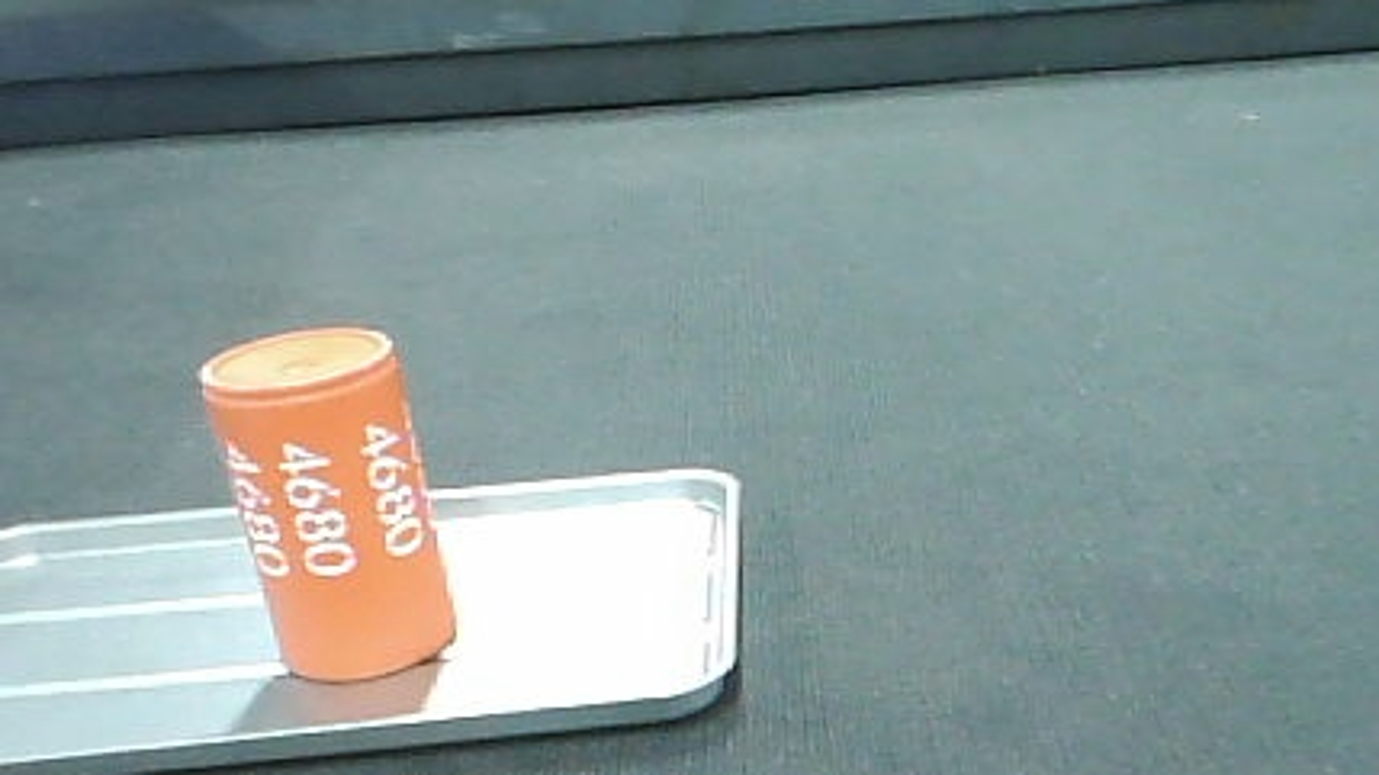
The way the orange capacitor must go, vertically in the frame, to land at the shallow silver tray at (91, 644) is down.
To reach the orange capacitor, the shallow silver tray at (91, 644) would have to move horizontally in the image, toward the right.
